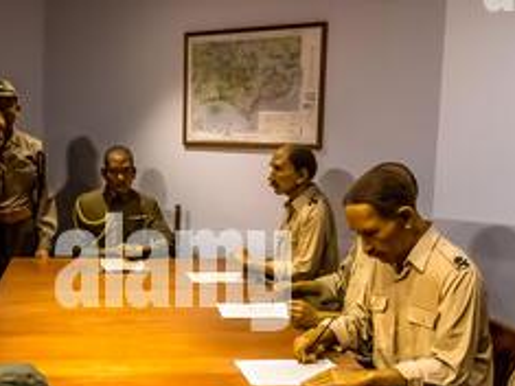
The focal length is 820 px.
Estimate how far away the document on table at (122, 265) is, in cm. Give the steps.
Endpoints: (100, 265), (145, 265)
Physical span ≈ 22.8 cm
Span in pixels = 145 − 100 = 45 px
Distance = focal length × physical span / span in pixels = 820 × 22.8 / 45 = 415.5 cm
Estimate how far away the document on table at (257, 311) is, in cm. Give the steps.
Endpoints: (218, 310), (289, 310)
Physical span ≈ 27.2 cm
Span in pixels = 289 − 218 = 71 px
Distance = focal length × physical span / span in pixels = 820 × 27.2 / 71 = 314.1 cm
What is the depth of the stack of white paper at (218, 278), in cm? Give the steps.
Endpoints: (188, 278), (243, 277)
Physical span ≈ 26.4 cm
Span in pixels = √((243 − 188)² + (278 − 277)²) = 55 px
Distance = focal length × physical span / span in pixels = 820 × 26.4 / 55 = 393.6 cm
